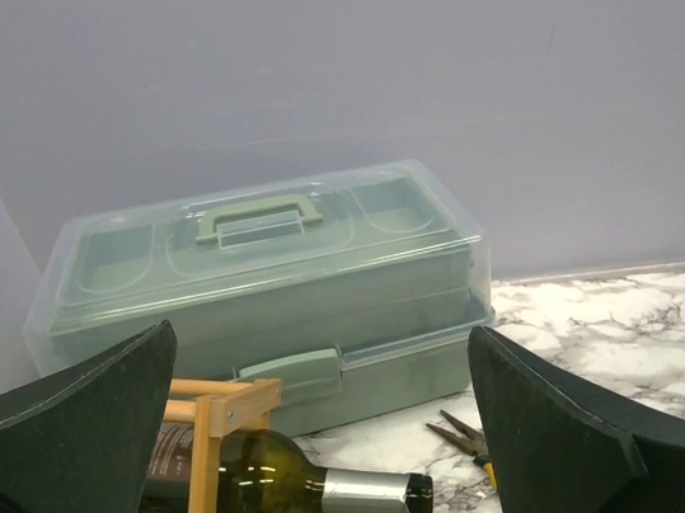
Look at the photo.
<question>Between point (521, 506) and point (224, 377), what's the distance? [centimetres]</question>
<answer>37.9</answer>
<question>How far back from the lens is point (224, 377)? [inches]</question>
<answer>17.7</answer>
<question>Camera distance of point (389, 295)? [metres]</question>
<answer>0.454</answer>
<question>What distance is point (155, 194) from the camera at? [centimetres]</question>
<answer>61.8</answer>
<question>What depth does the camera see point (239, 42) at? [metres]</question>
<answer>0.532</answer>
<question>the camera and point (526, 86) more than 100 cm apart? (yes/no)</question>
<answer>no</answer>
